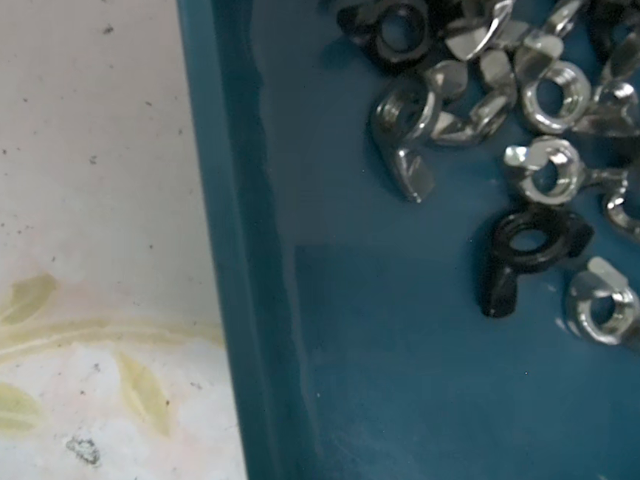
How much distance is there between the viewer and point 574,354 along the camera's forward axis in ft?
0.55

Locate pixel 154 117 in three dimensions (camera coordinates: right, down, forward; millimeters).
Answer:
(-49, -34, 142)

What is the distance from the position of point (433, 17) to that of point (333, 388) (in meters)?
0.11

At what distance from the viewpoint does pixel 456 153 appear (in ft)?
0.52

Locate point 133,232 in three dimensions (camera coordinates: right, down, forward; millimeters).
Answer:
(-55, -2, 141)

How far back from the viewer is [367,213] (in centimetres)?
15.3

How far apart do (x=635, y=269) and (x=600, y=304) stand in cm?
1.6

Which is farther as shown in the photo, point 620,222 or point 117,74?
point 620,222

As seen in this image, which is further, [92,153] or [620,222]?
[620,222]

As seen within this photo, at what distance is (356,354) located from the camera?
0.502 feet

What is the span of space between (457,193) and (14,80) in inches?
5.31

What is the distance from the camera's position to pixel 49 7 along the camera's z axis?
0.444ft

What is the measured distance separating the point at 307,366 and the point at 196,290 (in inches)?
1.55

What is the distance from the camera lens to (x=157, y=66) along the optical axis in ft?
0.46

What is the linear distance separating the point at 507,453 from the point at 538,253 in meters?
0.06

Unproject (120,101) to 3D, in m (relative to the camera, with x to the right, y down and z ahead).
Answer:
(-0.059, -0.038, 0.140)

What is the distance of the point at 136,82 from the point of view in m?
0.14

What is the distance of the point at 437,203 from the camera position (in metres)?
0.16

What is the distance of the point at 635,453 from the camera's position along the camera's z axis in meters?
0.17

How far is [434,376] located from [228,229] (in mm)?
105
